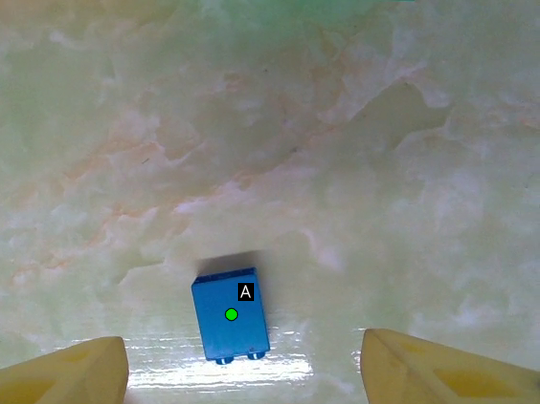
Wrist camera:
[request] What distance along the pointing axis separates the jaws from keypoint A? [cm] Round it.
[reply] The forward distance from the fingertips along the approach axis to keypoint A is 7 centimeters.
